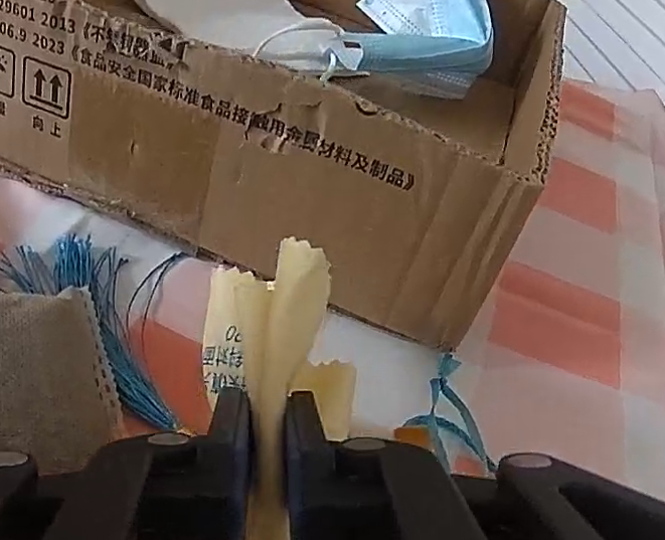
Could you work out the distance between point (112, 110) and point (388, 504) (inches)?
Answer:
Around 7.4 in.
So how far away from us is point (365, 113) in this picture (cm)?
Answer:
Looks like 21.2 cm.
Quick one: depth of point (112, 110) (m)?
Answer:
0.237 m or so.
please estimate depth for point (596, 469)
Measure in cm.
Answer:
Approximately 23.7 cm.
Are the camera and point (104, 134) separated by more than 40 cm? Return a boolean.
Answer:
False
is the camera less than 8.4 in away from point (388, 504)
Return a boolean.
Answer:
True
